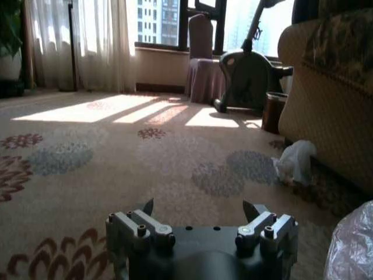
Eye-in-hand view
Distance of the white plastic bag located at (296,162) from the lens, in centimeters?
around 96.9 centimeters

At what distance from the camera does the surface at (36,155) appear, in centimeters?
around 102.9 centimeters

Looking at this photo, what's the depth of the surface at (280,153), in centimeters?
around 132.9 centimeters

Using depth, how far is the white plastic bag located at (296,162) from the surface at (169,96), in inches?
around 78.1 inches

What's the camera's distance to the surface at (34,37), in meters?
around 2.371 meters

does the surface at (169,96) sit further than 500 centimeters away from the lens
no

